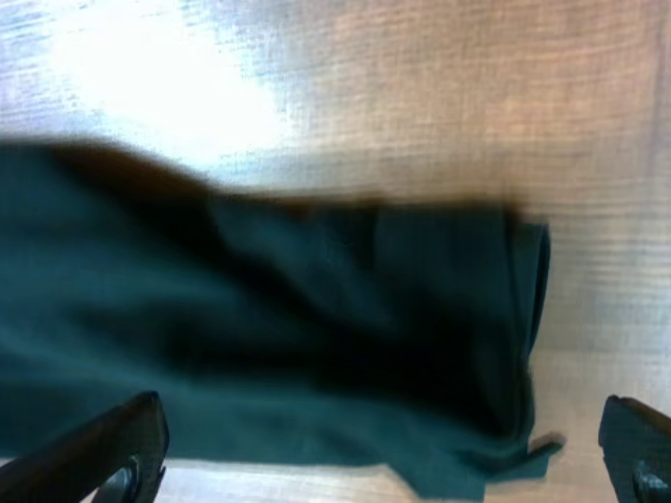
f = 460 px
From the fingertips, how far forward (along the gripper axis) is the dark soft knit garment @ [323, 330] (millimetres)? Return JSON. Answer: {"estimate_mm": 75}
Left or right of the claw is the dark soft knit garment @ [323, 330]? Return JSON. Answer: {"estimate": "left"}
